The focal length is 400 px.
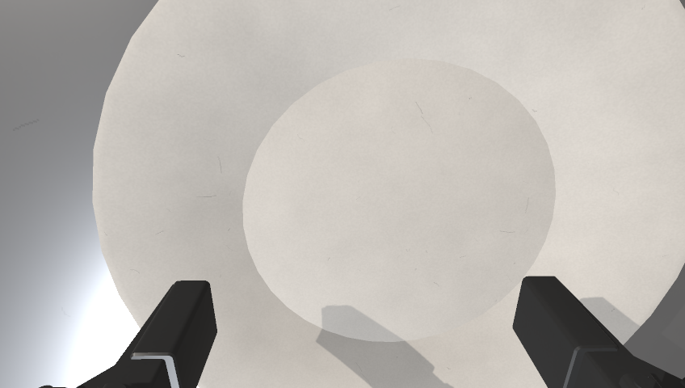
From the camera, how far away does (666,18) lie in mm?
114

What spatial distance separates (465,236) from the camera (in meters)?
0.158

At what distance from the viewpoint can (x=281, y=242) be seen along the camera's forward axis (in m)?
0.156

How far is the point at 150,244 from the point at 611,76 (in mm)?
165

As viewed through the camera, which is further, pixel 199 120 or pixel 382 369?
pixel 382 369

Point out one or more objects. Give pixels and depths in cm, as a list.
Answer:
- plate [393,179]: 14.7 cm

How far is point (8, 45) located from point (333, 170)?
0.113 meters

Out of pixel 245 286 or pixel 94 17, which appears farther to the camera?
pixel 245 286

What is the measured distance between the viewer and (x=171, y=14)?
10.9 cm

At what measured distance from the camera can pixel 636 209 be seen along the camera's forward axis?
0.478 ft

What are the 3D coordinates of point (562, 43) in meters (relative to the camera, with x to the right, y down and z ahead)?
(0.069, -0.047, 0.123)

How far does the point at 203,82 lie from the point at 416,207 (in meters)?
0.087

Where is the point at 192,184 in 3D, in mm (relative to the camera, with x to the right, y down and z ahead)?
(-52, -3, 138)

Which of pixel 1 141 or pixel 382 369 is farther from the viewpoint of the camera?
pixel 382 369

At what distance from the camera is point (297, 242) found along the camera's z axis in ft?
0.512

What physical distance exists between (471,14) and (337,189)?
0.073m

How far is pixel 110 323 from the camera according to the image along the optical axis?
17.3 centimetres

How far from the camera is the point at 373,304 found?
0.170 m
